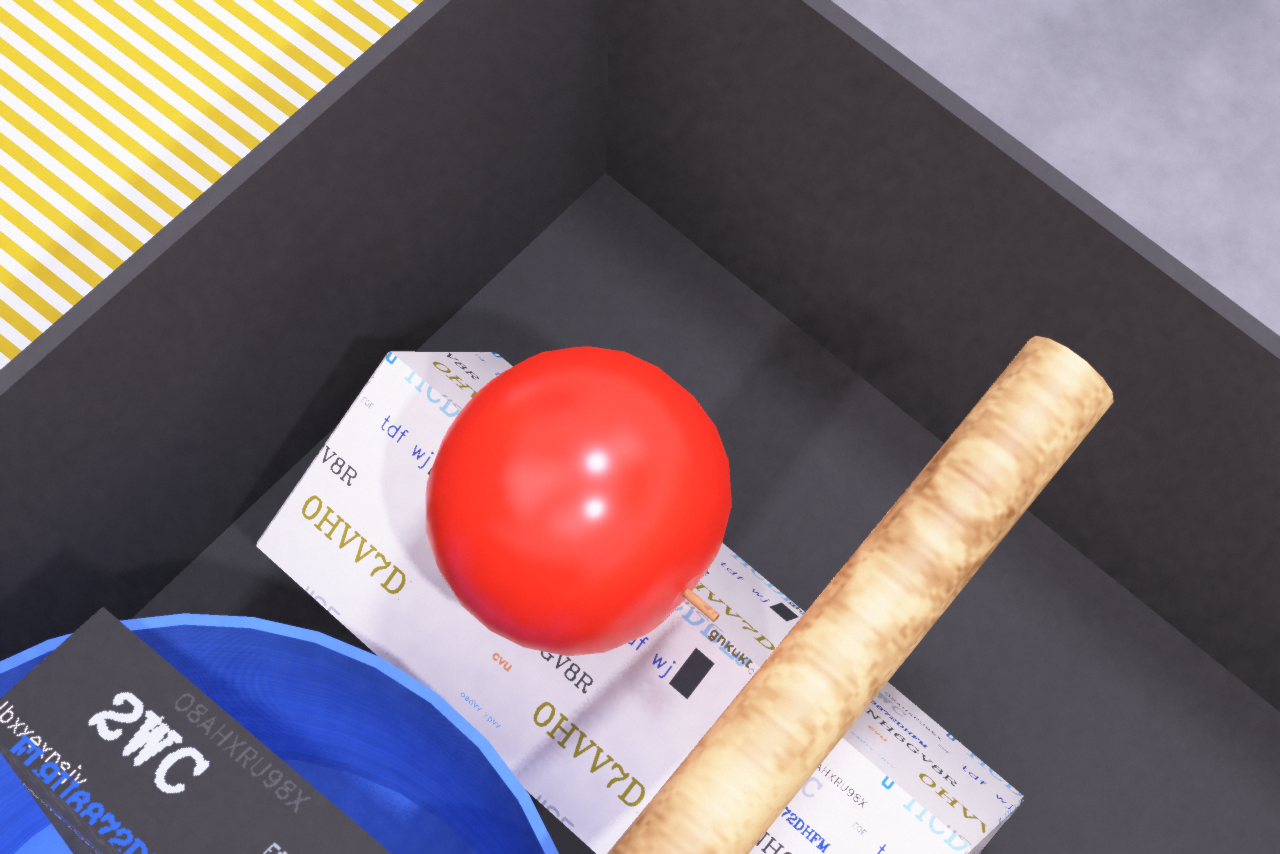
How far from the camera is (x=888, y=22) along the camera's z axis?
1.907 m

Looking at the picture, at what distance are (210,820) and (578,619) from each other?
0.106m

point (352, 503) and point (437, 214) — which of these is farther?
point (437, 214)

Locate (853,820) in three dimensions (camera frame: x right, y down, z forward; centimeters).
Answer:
(5.5, 10.2, 59.3)

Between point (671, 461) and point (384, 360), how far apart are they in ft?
0.396

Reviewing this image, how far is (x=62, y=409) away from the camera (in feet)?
1.908

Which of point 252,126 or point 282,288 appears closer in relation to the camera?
point 282,288

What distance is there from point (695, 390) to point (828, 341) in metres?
0.046

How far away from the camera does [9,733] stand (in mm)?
506

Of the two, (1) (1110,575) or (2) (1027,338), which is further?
(1) (1110,575)

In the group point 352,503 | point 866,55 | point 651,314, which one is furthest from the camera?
point 651,314

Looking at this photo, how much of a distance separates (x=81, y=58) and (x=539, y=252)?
0.176 meters

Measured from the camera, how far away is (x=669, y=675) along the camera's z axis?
610 mm

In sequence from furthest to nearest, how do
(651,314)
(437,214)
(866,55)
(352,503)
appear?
(651,314), (437,214), (352,503), (866,55)

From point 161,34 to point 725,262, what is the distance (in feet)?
0.703

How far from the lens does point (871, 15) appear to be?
1909 millimetres

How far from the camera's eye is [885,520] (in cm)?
53.7

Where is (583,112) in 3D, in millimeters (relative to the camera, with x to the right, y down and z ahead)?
(-18, -99, 724)

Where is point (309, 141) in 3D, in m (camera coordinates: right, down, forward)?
(-0.085, -0.074, 0.591)

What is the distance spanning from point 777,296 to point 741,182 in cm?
5.4

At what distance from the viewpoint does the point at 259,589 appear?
0.710 metres

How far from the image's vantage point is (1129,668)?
2.320ft

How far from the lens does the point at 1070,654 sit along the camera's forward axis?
0.708 m
